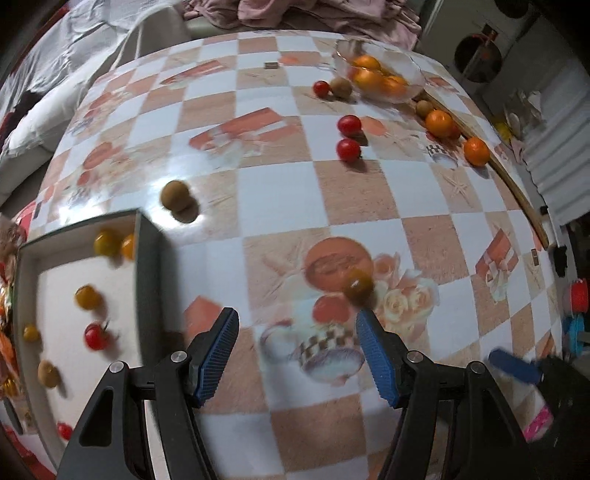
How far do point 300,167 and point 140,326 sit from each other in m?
0.172

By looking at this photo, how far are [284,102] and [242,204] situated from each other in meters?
0.137

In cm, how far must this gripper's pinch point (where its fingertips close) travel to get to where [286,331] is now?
2.7

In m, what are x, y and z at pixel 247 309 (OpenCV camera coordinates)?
(-0.034, 0.039, 0.150)

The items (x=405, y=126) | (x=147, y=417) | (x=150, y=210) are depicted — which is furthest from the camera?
(x=405, y=126)

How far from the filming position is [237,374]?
5.37 inches

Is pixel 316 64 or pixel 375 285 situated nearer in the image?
pixel 375 285

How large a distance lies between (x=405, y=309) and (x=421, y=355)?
3.69 inches

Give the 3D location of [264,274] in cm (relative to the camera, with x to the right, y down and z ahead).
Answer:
(-2.3, 1.6, 15.8)

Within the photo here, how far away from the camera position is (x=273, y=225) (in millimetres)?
170

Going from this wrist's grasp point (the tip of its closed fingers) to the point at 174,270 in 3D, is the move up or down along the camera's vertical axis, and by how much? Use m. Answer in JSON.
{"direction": "up", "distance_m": 0.021}

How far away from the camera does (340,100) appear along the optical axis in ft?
0.732

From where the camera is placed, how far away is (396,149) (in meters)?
0.207

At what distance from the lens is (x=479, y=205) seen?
0.661ft

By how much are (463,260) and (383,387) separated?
172mm

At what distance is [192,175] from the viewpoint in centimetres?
17.6

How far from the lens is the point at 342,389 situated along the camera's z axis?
13.9cm

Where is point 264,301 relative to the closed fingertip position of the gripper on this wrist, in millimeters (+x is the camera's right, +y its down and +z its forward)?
(-22, -1, 23)

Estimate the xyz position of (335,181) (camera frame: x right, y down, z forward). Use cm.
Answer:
(3.2, -6.0, 18.6)

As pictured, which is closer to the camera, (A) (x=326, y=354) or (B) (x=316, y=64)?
(A) (x=326, y=354)

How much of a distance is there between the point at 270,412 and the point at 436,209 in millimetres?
225

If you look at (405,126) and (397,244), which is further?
(405,126)

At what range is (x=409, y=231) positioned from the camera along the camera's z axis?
0.179m

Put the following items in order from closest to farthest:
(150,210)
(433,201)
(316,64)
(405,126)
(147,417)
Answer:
1. (147,417)
2. (150,210)
3. (433,201)
4. (405,126)
5. (316,64)

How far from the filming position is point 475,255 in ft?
0.591

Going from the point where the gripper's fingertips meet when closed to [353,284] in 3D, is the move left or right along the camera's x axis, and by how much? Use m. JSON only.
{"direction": "right", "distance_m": 0.037}

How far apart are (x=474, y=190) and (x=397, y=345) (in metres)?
0.241
